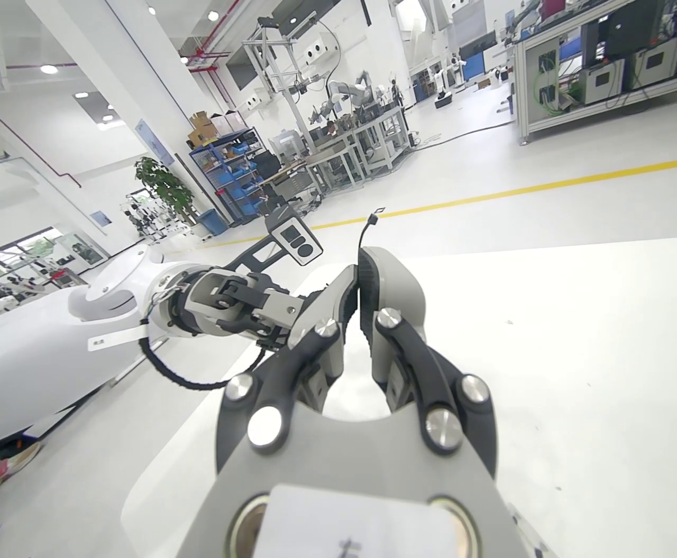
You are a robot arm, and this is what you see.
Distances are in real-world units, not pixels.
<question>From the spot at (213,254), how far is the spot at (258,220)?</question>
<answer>1.0 m</answer>
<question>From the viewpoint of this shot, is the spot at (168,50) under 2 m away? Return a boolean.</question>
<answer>false</answer>
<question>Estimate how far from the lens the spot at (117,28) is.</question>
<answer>3.0 m</answer>
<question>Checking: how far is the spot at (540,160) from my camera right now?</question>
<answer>2.0 m</answer>
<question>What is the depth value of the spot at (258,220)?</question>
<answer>4.4 m</answer>
